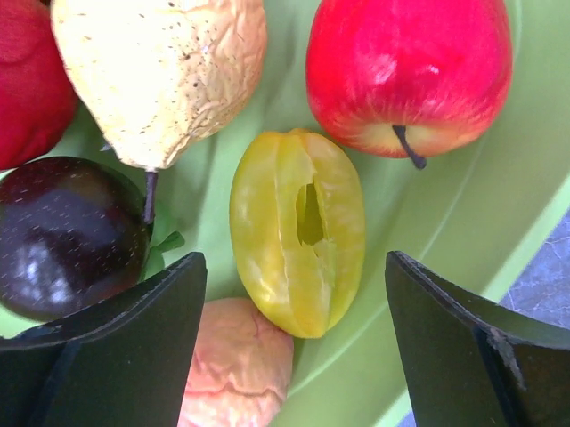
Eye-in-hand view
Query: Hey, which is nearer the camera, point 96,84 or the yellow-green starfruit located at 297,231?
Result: point 96,84
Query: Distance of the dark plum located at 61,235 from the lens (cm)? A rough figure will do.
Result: 13 cm
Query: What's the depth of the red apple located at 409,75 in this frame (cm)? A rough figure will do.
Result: 12 cm
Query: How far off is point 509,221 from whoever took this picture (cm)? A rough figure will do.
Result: 14 cm
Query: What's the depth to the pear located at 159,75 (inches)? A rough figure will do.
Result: 5 in
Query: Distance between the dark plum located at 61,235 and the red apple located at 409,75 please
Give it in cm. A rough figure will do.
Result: 13 cm
